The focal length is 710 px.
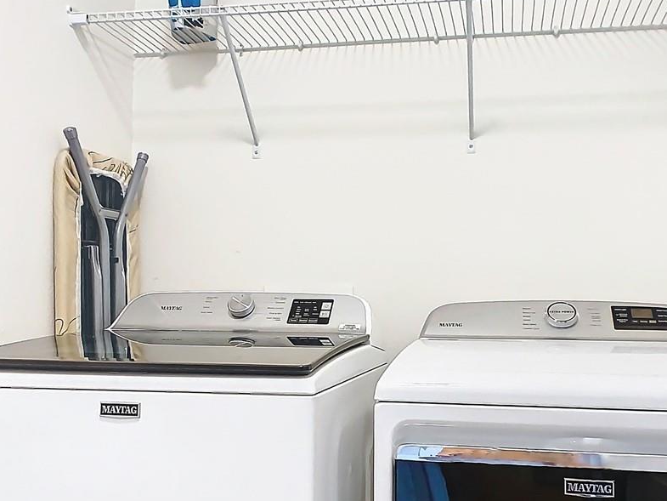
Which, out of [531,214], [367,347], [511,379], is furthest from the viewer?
[531,214]

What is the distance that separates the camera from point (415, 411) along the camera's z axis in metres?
1.13

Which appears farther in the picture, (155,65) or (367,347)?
(155,65)

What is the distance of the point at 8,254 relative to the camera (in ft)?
5.35

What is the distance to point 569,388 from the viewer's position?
3.53 feet

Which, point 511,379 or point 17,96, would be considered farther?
point 17,96

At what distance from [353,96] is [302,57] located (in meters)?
0.20

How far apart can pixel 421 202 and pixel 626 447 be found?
1089 mm

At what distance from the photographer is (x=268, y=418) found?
113 cm

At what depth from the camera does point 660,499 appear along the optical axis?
1.02 m

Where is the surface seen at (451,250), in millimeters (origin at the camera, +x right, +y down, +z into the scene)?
(335, 5, 2002)

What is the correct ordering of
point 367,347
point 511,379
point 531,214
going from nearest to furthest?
1. point 511,379
2. point 367,347
3. point 531,214

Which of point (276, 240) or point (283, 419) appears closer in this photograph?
point (283, 419)

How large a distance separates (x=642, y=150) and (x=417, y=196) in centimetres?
62

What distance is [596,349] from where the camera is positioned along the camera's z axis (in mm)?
1455

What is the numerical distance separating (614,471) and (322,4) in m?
1.26

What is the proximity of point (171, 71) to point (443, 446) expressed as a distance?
1575 mm

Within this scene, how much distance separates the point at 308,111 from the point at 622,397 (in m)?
1.36

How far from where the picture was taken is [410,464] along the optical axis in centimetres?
112

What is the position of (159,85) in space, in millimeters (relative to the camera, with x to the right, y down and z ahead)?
(-525, -492, 2268)

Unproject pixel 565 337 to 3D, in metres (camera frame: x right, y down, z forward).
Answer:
(0.55, 0.21, 1.65)

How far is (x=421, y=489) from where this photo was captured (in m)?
1.11

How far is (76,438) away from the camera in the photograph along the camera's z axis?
119 centimetres
